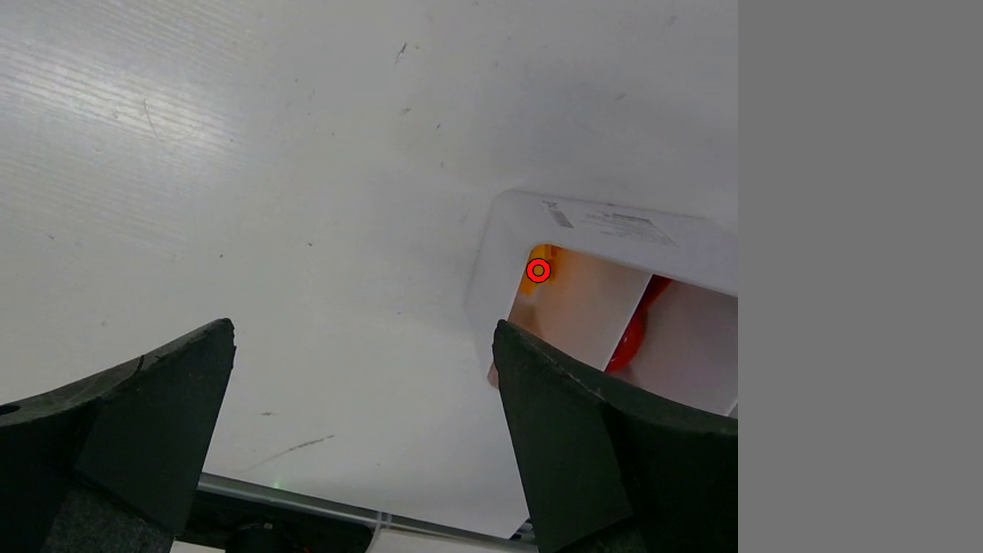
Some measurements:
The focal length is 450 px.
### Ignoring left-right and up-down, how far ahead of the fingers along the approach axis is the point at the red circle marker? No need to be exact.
~97 millimetres

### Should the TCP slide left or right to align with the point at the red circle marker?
Right

